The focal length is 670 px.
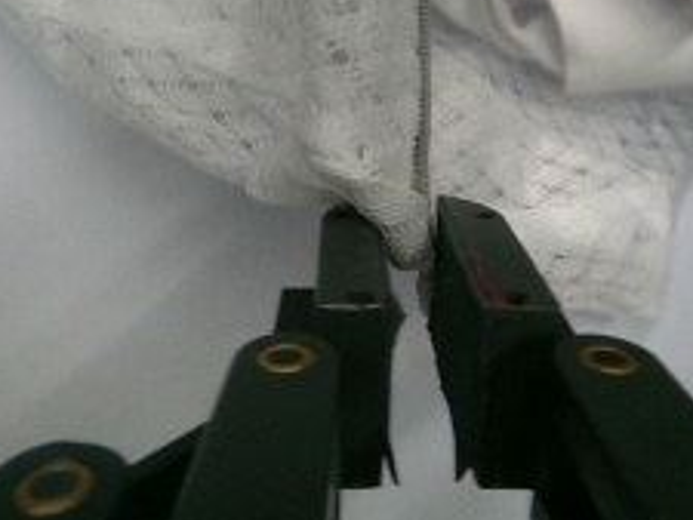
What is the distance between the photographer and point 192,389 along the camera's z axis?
0.135m

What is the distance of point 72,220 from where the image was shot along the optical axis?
139 mm

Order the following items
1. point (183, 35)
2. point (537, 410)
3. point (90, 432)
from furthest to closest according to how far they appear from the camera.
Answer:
point (90, 432), point (183, 35), point (537, 410)

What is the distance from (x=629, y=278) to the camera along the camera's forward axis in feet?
0.452

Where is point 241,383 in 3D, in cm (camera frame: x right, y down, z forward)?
(-1.0, 1.2, 6.6)

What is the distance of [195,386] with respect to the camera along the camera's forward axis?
0.135m

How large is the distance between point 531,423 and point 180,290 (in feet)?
0.282

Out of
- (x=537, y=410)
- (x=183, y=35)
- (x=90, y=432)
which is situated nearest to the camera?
(x=537, y=410)

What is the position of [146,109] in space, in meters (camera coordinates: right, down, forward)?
(-0.032, -0.024, 0.106)

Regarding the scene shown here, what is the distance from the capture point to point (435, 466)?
0.450ft

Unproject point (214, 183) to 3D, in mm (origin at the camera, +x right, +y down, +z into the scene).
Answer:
(-29, -17, 144)

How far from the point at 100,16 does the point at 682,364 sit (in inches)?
5.37

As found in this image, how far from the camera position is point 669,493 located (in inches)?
1.98

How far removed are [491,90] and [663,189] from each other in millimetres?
50

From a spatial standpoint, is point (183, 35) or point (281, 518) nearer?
point (281, 518)

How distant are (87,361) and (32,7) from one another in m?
0.067

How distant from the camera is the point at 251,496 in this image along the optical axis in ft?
0.172

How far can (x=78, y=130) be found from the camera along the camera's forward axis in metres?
0.144

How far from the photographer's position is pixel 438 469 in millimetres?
137

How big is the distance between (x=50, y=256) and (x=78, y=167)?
0.79 inches

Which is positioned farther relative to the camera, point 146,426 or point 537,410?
point 146,426

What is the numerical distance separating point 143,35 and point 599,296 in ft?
0.326

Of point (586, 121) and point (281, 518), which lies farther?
point (586, 121)
